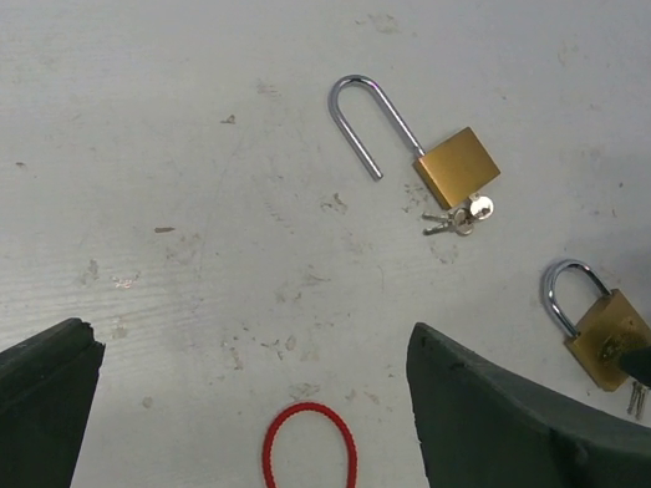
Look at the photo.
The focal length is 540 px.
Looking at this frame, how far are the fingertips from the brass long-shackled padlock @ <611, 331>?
Something like 385 millimeters.
